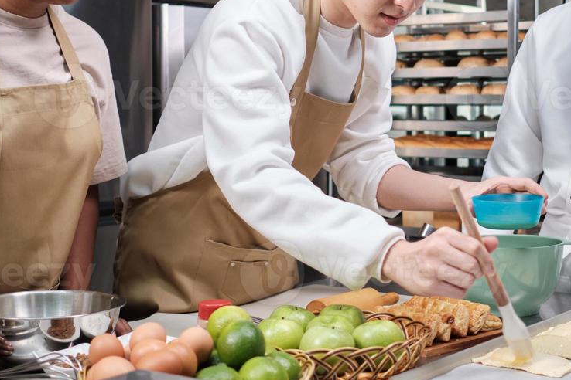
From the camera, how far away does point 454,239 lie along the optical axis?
1.32 m

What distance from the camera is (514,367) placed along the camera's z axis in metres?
1.37

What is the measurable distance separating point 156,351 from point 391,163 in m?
1.01

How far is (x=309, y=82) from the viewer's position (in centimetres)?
185

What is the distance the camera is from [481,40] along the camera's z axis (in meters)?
3.58

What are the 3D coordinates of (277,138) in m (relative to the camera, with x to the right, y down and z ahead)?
(-0.01, -0.09, 1.58)

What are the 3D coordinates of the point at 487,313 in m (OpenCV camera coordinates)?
(0.34, 0.21, 1.59)

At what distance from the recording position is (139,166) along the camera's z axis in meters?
1.86

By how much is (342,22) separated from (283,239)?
49cm

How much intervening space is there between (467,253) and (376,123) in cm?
83

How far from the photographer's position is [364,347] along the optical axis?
1.32 meters

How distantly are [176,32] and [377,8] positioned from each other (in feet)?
6.24

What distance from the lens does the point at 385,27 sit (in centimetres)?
165

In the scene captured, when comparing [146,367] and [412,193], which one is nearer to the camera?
[146,367]

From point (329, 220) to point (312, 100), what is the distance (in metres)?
0.41

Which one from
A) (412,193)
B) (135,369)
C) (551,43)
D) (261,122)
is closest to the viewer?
(135,369)

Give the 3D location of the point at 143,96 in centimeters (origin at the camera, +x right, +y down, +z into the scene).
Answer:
(-49, -33, 325)

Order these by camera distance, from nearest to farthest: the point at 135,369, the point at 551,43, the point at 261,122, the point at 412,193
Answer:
the point at 135,369
the point at 261,122
the point at 412,193
the point at 551,43

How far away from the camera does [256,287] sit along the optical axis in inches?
73.7

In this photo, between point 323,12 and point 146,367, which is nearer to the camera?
point 146,367

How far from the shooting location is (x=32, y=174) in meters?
1.68

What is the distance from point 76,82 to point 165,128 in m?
0.22
